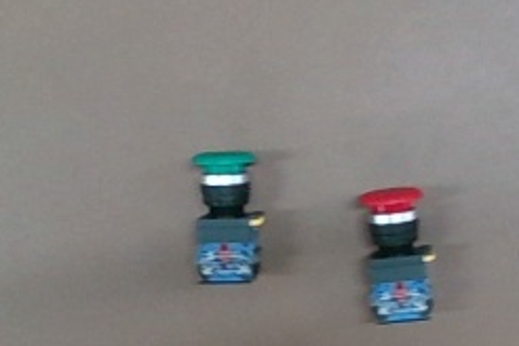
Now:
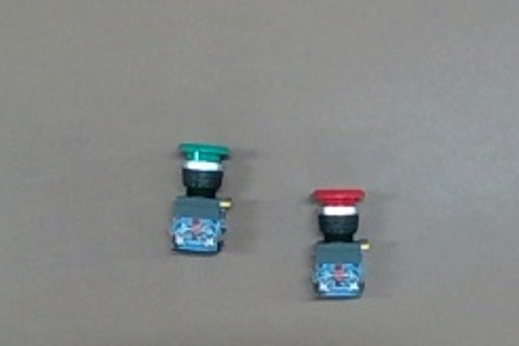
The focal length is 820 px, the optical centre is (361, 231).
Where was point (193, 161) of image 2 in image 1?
[212, 175]
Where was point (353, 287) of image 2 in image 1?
[419, 308]
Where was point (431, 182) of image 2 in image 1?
[502, 168]
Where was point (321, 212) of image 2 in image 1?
[372, 220]
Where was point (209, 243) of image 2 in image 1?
[243, 271]
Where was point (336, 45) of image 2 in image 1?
[370, 10]
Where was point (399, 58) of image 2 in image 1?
[449, 18]
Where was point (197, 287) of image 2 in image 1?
[235, 319]
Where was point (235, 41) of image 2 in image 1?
[245, 19]
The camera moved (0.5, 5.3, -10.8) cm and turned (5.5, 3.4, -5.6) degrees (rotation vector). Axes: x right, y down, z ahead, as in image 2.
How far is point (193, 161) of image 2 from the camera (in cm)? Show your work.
Same point in image 1: (212, 175)
Lens distortion: small
Without the rotation = (212, 175) rotated by (-5.5, -3.4, 5.6) degrees = (164, 237)
Disparity in y = 237 − 161 = 76 px
Pixels from centre = 237 − 231 = 6 px
Depth = (focal length × move down − pixels from centre × move ahead) / disparity = (820 × 5.3 − 6 × (-10.8)) / 76 = (4346 − (-64.8)) / 76 = 4410.8 / 76 = 58.0 cm
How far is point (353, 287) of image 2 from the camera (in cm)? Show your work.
Same point in image 1: (419, 308)
Lens distortion: small
Without the rotation = (419, 308) rotated by (-5.5, -3.4, 5.6) degrees = (359, 391)
Disparity in y = 391 − 287 = 104 px
Pixels from centre = 391 − 231 = 160 px
Depth = (focal length × move down − pixels from centre × move ahead) / disparity = (820 × 5.3 − 160 × (-10.8)) / 104 = (4346 − (-1728)) / 104 = 6074 / 104 = 58.4 cm
